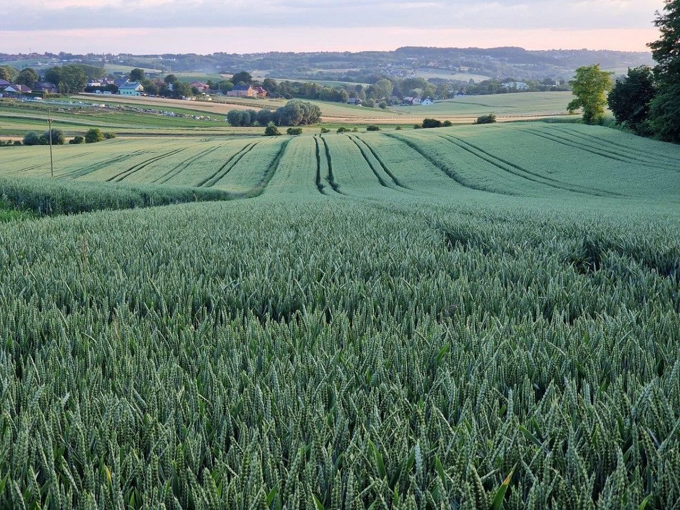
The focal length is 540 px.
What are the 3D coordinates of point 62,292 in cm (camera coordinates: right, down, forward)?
(-184, 25, 359)

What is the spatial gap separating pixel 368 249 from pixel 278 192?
2599cm

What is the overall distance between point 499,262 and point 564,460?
10.1ft

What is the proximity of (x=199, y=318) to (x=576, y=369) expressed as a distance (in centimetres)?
210

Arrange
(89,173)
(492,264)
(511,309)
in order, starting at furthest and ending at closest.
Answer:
(89,173) > (492,264) > (511,309)

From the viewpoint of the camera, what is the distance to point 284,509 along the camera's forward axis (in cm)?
130

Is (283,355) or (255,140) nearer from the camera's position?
(283,355)

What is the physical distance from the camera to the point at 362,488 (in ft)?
4.82

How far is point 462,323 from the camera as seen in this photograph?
2789 millimetres

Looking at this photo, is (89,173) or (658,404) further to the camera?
(89,173)

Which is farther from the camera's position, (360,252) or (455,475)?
(360,252)

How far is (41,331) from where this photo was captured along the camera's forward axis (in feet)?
9.06

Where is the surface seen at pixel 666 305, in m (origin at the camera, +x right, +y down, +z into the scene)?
(2.04, 0.31, 3.38)

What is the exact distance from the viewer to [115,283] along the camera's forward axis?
372 centimetres

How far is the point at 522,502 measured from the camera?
137cm

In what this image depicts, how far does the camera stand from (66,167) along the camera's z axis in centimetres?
4225

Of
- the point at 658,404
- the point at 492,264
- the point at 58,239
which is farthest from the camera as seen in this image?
the point at 58,239

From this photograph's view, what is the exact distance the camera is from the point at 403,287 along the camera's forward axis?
361cm

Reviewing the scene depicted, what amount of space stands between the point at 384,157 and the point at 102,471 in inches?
1665

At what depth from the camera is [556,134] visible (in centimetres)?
4666

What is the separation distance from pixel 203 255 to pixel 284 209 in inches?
226

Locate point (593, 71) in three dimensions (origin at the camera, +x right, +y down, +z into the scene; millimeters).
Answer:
(24837, -17955, 53094)

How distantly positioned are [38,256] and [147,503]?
4.11m
